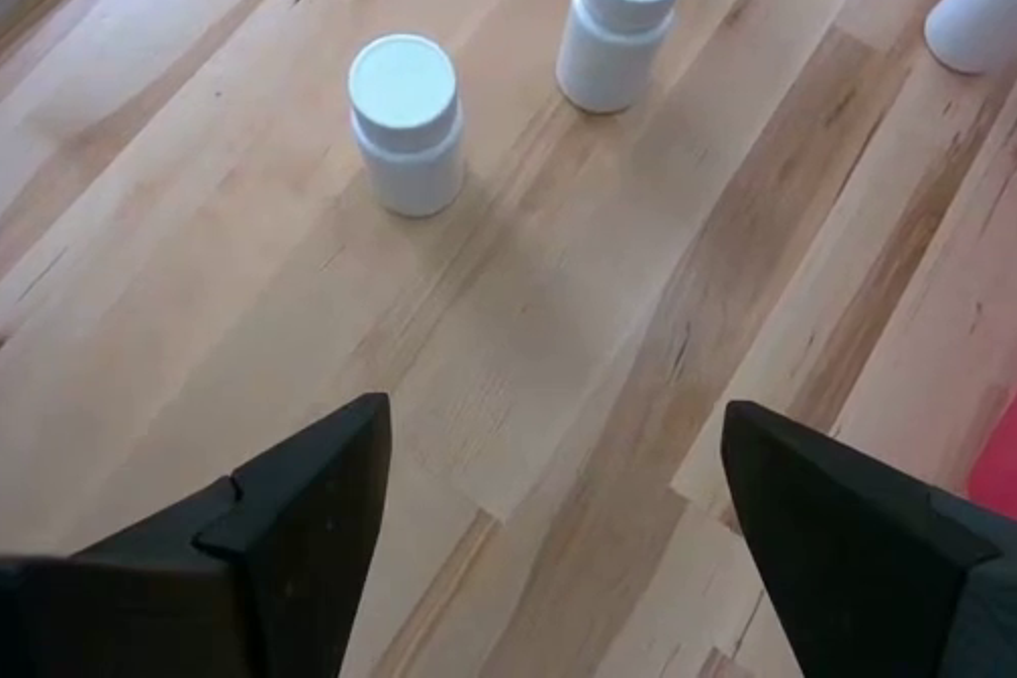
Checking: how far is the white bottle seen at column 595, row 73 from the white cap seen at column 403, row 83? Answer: 91 mm
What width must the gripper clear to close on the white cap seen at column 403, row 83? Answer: 35 mm
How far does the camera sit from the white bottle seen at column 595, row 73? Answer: 266 mm
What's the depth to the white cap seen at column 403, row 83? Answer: 213 mm
